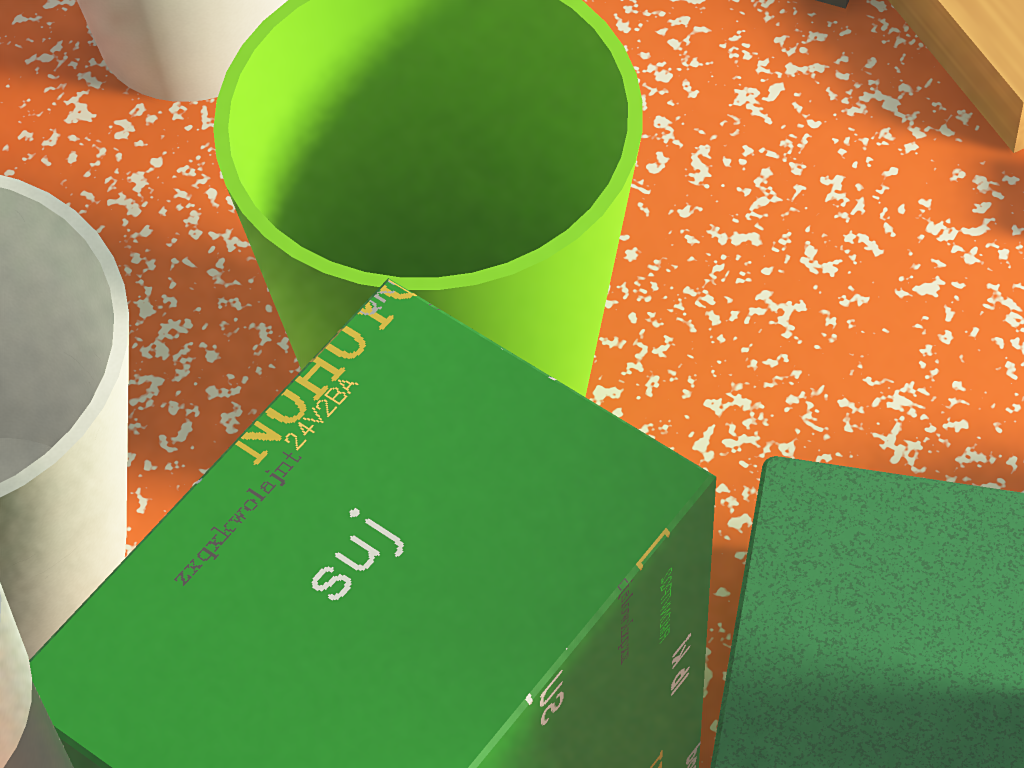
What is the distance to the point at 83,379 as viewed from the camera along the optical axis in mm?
600

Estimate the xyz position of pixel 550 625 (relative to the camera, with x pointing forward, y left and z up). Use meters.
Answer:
(0.425, -0.006, -0.037)

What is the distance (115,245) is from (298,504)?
0.794 ft

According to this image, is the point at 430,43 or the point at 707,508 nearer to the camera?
the point at 707,508

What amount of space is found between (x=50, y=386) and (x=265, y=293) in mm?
66

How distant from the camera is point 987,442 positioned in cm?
62.8

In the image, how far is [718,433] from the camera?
631 mm

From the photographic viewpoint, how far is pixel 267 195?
0.58 m

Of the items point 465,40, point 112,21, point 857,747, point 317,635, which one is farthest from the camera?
point 112,21

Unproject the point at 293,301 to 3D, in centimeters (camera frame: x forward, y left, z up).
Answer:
(55.6, 4.4, 1.7)

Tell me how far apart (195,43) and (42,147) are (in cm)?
4.9

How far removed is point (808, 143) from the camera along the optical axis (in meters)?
0.68

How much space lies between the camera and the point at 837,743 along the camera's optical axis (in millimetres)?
542

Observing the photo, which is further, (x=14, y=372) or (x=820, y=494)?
(x=14, y=372)

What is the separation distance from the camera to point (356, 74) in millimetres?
592

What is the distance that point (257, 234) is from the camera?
0.54 meters

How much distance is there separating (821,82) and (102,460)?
0.745 feet
